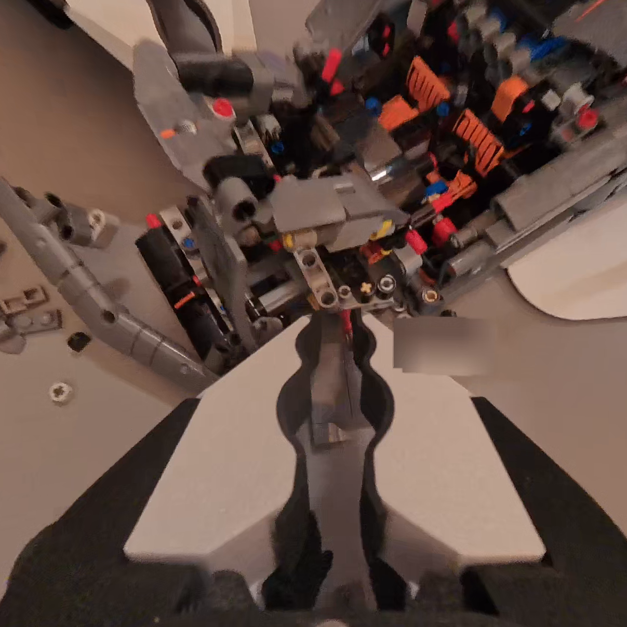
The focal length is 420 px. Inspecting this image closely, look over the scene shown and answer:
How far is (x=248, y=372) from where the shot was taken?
0.102m

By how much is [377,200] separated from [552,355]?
11.1 centimetres

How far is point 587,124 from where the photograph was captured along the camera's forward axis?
150mm

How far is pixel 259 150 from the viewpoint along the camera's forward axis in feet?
0.515

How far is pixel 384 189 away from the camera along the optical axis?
15.8 centimetres

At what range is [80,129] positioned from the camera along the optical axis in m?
0.220

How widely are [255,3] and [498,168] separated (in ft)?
0.573

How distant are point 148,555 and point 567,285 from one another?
0.197 m

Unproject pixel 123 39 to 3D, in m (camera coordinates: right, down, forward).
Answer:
(-0.063, -0.091, 0.156)

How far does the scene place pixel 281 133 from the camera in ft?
0.542

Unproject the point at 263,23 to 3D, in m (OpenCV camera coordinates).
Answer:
(-0.025, -0.152, 0.244)

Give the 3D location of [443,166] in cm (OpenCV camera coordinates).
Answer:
(5.3, -5.7, 17.1)

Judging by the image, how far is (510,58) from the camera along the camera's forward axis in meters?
0.151

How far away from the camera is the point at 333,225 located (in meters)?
0.125

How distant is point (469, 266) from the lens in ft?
0.497
